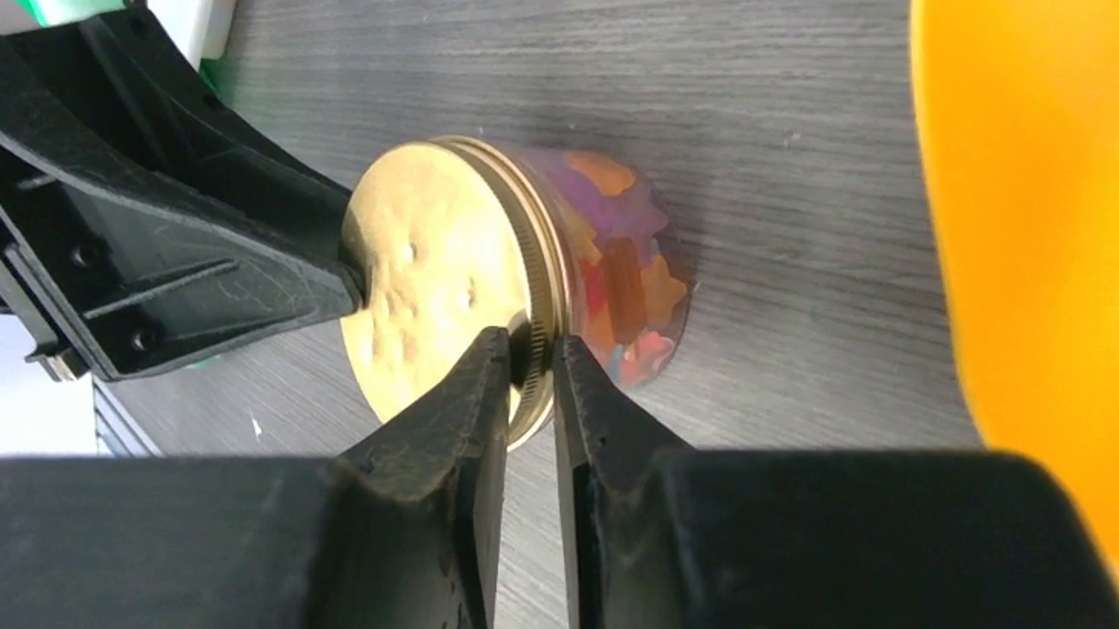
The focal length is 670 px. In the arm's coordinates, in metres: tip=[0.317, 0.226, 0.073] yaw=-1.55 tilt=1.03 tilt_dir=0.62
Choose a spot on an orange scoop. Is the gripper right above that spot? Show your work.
Orange scoop: pixel (1056, 43)
Spot straight below the gripper: (623, 327)
Gap right in the picture ≈ 0.089 m
Gap up in the picture ≈ 0.056 m
Picture right, in the arm's axes = (cos(yaw), sin(yaw)) = (cos(-1.55), sin(-1.55)) = (0.021, -1.000)
Picture up, in the arm's axes = (-sin(yaw), cos(yaw)) = (1.000, 0.021)
Move = gap right * picture right + gap up * picture up = 0.089 * (0.021, -1.000) + 0.056 * (1.000, 0.021) = (0.058, -0.088) m
Target = tip + move = (0.317, 0.226) + (0.058, -0.088) = (0.375, 0.138) m
Length of the move = sqrt(0.058^2 + (-0.088)^2) = 0.105 m
Lined up (within 0.02 m)? 0.105 >= 0.02, so no
